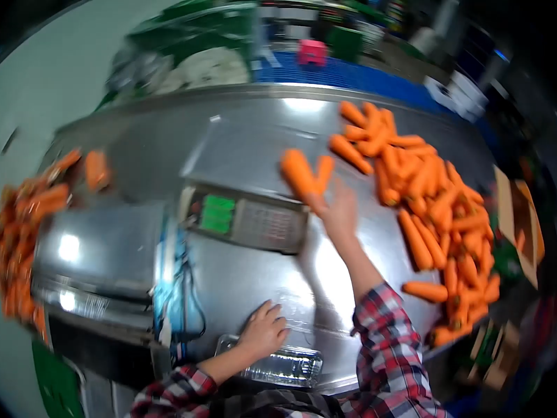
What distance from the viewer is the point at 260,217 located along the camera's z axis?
20.21 inches

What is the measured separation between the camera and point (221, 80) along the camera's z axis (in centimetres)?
145.2

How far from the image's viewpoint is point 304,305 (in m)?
0.48

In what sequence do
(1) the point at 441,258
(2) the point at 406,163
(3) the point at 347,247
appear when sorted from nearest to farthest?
(3) the point at 347,247
(1) the point at 441,258
(2) the point at 406,163

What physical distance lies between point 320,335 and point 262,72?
2160mm

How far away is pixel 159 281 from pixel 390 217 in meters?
0.66

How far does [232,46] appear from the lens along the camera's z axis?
1528 millimetres

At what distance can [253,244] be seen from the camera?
529 mm

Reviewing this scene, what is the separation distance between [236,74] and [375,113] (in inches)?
50.70

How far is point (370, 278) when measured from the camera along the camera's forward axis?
0.34 m

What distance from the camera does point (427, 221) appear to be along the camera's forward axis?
578 mm

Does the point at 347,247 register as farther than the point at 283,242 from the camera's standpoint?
No

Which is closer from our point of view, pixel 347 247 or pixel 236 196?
pixel 347 247

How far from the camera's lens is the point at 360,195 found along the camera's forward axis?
2.238ft

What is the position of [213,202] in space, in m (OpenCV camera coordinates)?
(-0.162, -0.017, 0.517)

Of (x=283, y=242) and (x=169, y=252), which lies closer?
(x=169, y=252)

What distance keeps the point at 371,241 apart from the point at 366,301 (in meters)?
0.39

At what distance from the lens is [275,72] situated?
198.2 cm

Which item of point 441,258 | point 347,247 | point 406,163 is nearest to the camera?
point 347,247

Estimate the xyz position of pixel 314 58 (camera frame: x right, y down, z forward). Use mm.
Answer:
(440, -1744, 2032)

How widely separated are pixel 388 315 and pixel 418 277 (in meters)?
0.36

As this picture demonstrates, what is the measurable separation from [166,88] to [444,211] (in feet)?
6.27

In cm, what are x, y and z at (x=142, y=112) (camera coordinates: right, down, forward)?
(-100.6, -72.9, 124.1)
